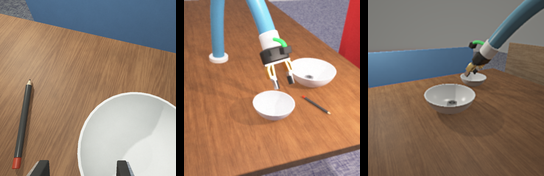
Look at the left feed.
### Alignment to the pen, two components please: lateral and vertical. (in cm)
9.7 to the left / 0.2 up

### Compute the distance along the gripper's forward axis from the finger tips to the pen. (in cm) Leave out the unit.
9.1

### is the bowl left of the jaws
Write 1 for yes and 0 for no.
0

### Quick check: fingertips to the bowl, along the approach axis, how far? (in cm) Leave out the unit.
7.9

